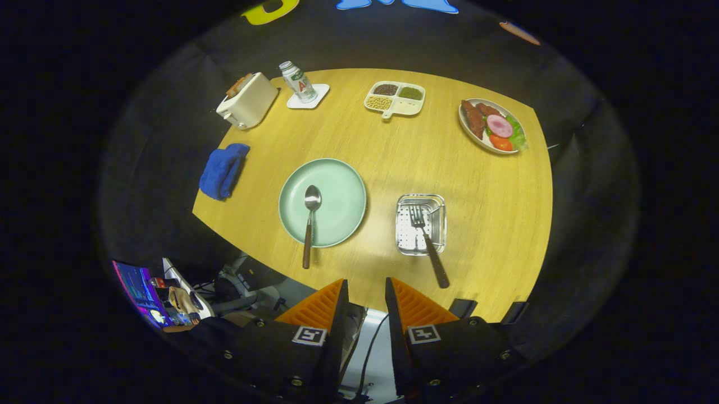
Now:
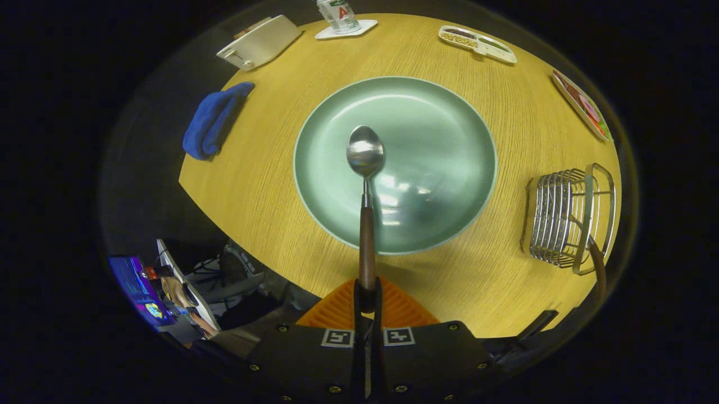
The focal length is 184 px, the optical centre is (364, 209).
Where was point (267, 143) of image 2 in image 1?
[263, 194]
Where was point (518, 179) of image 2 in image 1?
[393, 206]
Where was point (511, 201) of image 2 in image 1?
[387, 219]
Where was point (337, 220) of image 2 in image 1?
[299, 233]
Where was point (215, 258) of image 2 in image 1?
[211, 282]
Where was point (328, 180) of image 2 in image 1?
[295, 215]
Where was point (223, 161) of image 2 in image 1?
[234, 202]
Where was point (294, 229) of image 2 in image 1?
[279, 240]
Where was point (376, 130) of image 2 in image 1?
[317, 187]
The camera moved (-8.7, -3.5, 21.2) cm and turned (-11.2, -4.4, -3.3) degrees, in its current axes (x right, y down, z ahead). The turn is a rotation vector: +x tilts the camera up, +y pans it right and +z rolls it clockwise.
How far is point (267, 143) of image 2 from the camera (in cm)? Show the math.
Match in image 1: (263, 194)
Lens distortion: too large to triangulate
Estimated depth ≈ 23.8 cm
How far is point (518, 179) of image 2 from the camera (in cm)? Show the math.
Match in image 1: (393, 206)
Lens distortion: too large to triangulate
Estimated depth ≈ 15.4 cm
